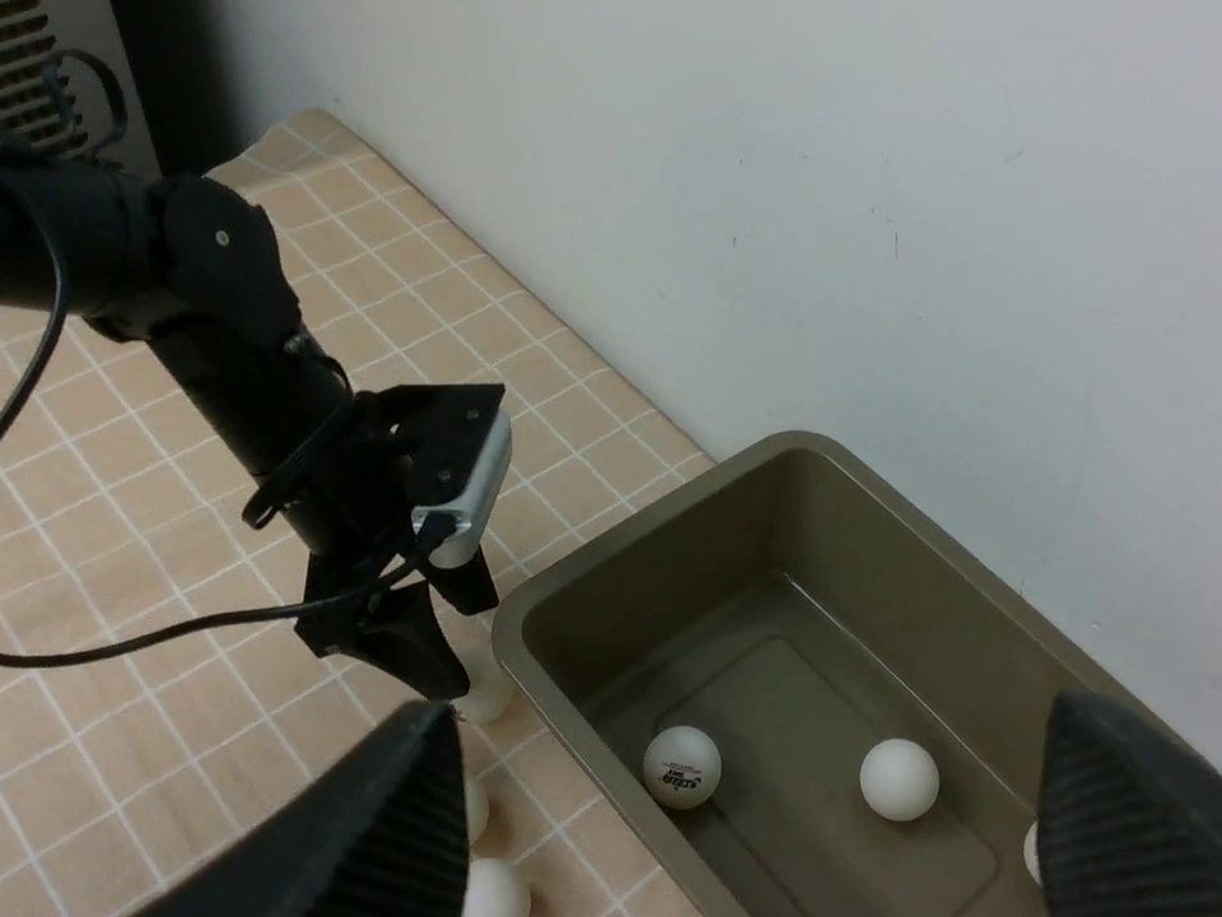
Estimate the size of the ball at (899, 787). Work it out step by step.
True size ~ 4.0 cm
Opposite edges: (899, 739), (899, 820)
Size in pixels = 820 - 739 = 81 px
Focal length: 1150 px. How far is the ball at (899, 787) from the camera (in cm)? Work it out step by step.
Depth = focal length * true size / size in pixels = 1150 * 4.0 / 81 = 56.8 cm
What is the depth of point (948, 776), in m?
0.625
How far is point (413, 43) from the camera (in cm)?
80.6
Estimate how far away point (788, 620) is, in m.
0.676
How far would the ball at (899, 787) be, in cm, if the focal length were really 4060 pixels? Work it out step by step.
Depth = focal length * true size / size in pixels = 4060 * 4.0 / 81 = 200.5 cm
